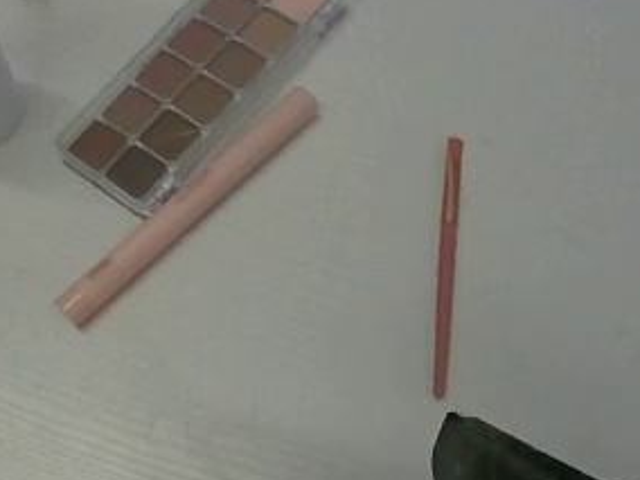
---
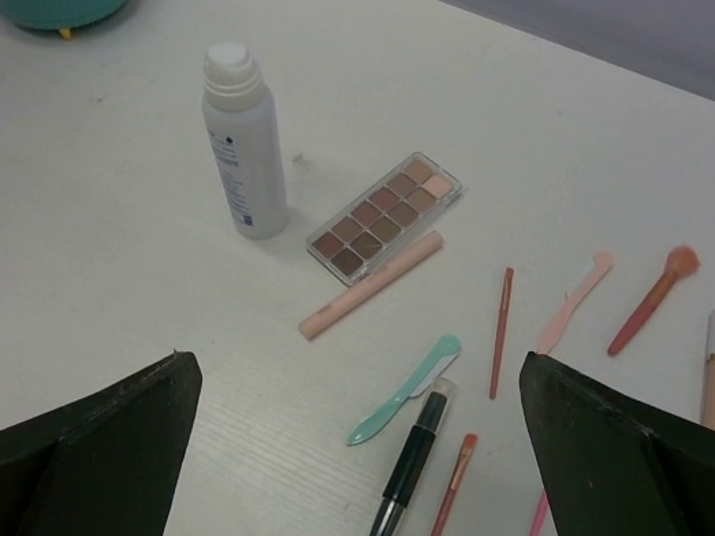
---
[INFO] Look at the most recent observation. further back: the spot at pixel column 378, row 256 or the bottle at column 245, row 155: the spot at pixel column 378, row 256
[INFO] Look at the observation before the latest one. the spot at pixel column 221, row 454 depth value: 303 mm
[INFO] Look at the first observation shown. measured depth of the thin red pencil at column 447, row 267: 336 mm
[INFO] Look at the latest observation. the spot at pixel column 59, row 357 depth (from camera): 362 mm
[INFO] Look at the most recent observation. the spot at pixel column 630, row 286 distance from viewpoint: 407 mm
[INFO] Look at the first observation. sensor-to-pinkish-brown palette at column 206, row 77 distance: 366 mm
